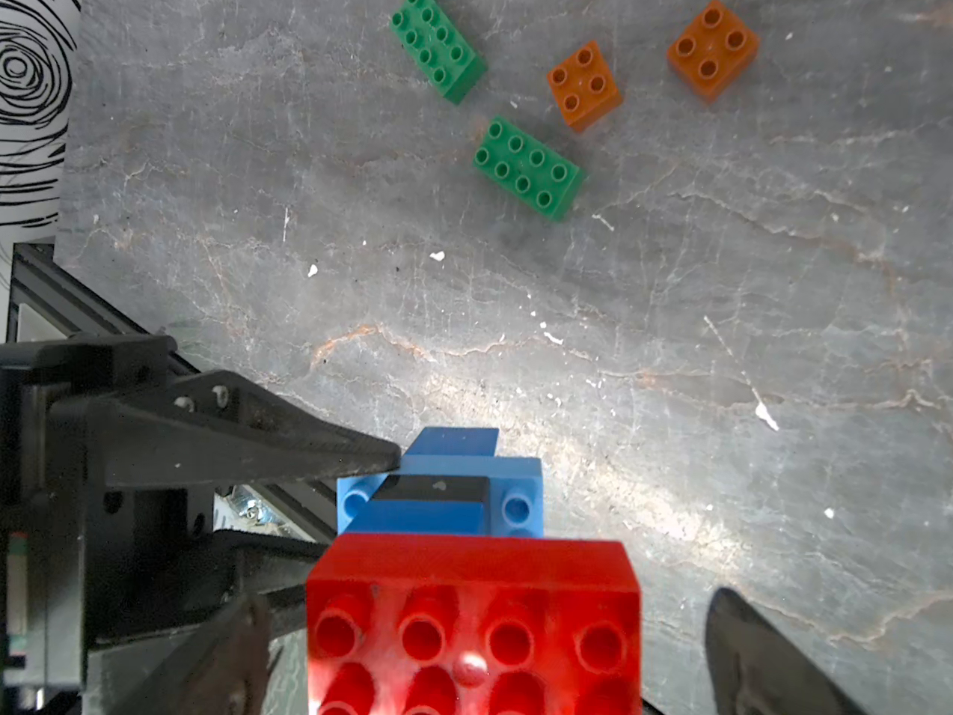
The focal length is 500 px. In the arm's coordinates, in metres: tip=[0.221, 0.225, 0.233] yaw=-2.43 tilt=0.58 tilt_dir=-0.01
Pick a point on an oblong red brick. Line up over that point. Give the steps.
Oblong red brick: at (474, 648)
Spot straight below the gripper: (490, 613)
Gap right in the picture ≈ -0.002 m
Gap up in the picture ≈ -0.006 m
Picture right, in the arm's axes = (cos(yaw), sin(yaw)) = (cos(-2.43), sin(-2.43)) = (-0.757, -0.653)
Picture up, in the arm's axes = (-sin(yaw), cos(yaw)) = (0.653, -0.757)
Move = gap right * picture right + gap up * picture up = -0.002 * (-0.757, -0.653) + (-0.006) * (0.653, -0.757) = (-0.002, 0.006) m
Target = tip + move = (0.221, 0.225) + (-0.002, 0.006) = (0.219, 0.231) m
Length of the move = sqrt((-0.002)^2 + 0.006^2) = 0.006 m
Lined up before moving (within 0.02 m)? 0.006 < 0.02, so yes
